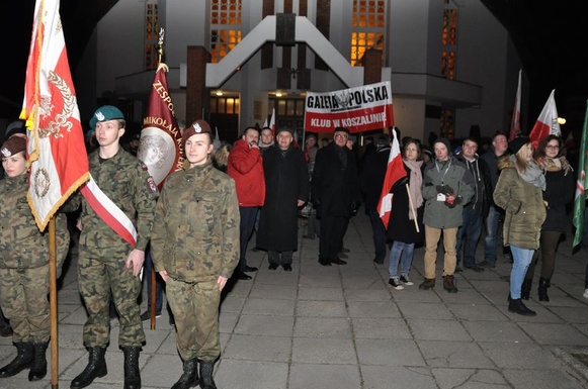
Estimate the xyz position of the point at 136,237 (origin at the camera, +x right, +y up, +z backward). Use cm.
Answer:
(-129, -36, -435)

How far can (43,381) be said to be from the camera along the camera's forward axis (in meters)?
4.45

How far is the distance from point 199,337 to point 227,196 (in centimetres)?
113

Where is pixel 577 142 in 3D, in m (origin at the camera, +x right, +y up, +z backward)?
(14.54, 2.65, -27.28)

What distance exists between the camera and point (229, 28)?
80.1ft

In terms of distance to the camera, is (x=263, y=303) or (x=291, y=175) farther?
(x=291, y=175)

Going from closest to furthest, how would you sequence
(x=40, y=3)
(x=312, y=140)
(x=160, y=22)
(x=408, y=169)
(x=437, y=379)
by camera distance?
(x=40, y=3) < (x=437, y=379) < (x=408, y=169) < (x=312, y=140) < (x=160, y=22)

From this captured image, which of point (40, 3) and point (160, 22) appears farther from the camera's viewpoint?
point (160, 22)

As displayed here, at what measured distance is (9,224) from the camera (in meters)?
4.41

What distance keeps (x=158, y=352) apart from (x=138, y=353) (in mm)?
752

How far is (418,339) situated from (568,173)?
3.17 meters

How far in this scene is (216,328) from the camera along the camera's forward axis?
13.7 feet

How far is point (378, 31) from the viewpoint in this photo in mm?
24194

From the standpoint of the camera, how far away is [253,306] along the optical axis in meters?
6.66

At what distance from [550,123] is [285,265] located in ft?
15.7

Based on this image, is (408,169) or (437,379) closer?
(437,379)

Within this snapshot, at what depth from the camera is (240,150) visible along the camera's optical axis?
802cm

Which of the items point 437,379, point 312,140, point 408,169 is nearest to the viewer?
point 437,379

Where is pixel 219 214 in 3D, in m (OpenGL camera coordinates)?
(-0.57, -0.15, -4.05)

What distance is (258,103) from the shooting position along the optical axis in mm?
24270

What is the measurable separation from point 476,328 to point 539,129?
4.12 m

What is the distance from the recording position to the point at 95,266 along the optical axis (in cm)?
424

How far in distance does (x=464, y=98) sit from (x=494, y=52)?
314cm
